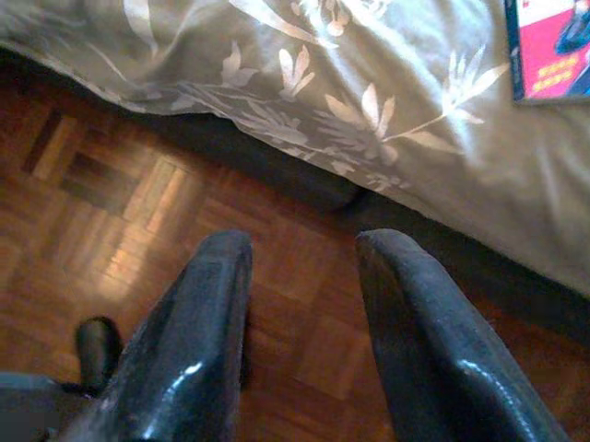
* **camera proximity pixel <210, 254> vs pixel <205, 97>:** pixel <210, 254>
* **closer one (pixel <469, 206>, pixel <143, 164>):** pixel <469, 206>
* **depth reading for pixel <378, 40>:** 26.6 centimetres
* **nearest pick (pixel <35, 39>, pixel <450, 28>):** pixel <450, 28>
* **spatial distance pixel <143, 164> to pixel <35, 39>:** 29.0 centimetres
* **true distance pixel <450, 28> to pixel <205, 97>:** 24.9 centimetres
